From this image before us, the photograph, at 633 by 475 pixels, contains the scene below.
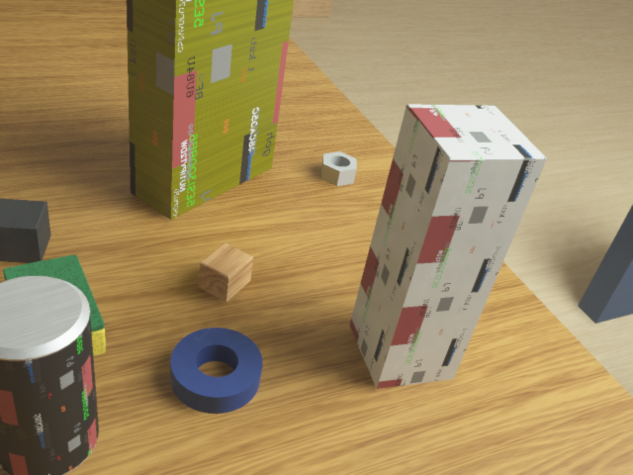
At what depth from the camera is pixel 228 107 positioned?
640 millimetres

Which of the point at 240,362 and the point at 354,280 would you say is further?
the point at 354,280

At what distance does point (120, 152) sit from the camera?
736 millimetres

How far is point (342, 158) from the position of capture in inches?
30.17

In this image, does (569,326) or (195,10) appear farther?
(569,326)

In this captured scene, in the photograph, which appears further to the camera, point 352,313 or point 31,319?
point 352,313

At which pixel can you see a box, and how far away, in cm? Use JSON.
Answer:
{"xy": [440, 238], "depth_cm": 43.4}

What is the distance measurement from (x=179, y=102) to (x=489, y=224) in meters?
0.30

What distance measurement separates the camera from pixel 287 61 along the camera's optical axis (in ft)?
3.31

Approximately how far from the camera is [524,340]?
0.59 metres

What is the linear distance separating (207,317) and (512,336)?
27.4 cm

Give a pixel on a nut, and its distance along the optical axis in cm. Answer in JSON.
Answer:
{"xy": [338, 168], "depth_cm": 74.2}

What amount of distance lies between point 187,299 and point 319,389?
0.14 metres

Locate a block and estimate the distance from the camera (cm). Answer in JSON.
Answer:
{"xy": [226, 272], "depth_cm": 55.9}

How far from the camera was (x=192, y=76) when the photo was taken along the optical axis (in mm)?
578

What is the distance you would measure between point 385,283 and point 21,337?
25.4 cm

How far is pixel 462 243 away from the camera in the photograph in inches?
17.44

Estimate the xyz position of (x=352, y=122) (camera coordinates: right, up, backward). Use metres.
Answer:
(0.049, 0.155, -0.883)

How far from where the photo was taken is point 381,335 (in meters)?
0.51

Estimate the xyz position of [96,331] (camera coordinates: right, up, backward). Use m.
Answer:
(-0.164, -0.070, -0.488)
